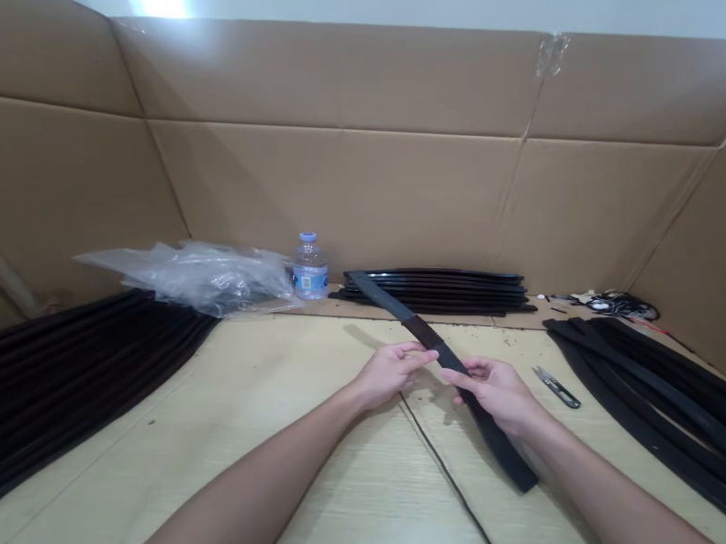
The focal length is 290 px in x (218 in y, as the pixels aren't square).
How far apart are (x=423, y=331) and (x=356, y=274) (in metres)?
0.161

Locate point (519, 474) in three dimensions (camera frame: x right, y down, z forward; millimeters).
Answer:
(161, 280, 267)

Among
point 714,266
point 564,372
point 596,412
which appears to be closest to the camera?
point 596,412

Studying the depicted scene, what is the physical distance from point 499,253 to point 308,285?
0.449 m

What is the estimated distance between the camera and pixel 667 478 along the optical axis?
0.255 m

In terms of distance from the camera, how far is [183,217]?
2.479 feet

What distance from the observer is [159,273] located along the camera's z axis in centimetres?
57.7

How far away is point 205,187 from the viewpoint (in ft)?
2.309

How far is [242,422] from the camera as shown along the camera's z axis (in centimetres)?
37.8

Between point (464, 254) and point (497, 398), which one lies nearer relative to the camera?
point (497, 398)

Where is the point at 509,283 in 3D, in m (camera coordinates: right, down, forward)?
(0.338, 0.035, 0.625)

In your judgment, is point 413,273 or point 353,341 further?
point 413,273

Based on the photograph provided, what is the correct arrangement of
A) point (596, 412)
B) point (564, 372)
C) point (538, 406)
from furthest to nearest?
1. point (564, 372)
2. point (596, 412)
3. point (538, 406)

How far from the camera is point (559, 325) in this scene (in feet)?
1.752

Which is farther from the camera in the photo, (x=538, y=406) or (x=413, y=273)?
(x=413, y=273)

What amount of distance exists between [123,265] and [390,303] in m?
0.498

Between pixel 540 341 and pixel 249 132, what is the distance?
77.2cm

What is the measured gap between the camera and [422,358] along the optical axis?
35.9 centimetres

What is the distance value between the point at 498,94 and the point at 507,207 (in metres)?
0.255

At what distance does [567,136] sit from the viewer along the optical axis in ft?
1.620

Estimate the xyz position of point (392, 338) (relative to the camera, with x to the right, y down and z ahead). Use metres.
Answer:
(0.057, 0.167, 0.534)

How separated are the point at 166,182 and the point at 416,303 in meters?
0.645

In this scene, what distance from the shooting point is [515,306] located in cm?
62.4
